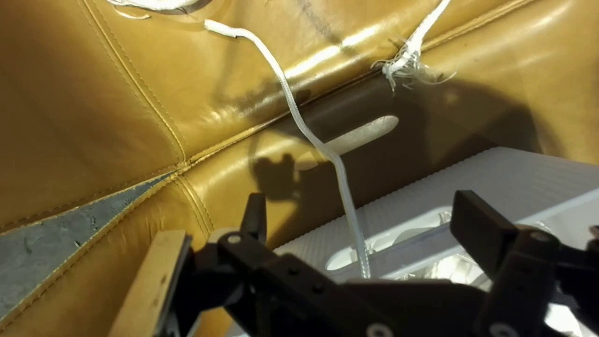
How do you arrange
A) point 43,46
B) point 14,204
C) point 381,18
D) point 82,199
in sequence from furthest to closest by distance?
point 381,18 → point 43,46 → point 82,199 → point 14,204

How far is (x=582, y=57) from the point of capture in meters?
0.302

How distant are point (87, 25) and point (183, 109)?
0.325 feet

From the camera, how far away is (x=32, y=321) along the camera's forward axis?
190mm

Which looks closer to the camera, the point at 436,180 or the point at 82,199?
the point at 82,199

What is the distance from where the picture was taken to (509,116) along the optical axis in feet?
1.031

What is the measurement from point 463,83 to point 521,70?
0.172 feet

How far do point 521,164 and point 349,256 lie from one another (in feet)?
0.469

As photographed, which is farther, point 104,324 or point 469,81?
point 469,81

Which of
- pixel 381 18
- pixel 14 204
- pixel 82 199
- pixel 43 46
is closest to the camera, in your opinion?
pixel 14 204

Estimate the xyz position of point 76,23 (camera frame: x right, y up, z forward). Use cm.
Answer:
(-17.7, 11.5, 27.3)

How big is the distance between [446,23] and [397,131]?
0.100 metres

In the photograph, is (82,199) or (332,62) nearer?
(82,199)

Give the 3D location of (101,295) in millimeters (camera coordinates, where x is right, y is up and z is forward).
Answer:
(-131, -84, 228)

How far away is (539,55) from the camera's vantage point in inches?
11.86

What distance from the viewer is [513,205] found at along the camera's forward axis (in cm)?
19.9

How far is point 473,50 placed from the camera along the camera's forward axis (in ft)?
0.983

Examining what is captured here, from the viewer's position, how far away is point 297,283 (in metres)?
0.086

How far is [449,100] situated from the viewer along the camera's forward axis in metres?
0.310

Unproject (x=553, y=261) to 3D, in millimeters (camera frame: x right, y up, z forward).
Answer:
(71, -26, 95)

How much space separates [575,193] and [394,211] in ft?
0.395

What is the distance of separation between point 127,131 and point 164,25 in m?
0.103

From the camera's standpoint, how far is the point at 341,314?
0.075m
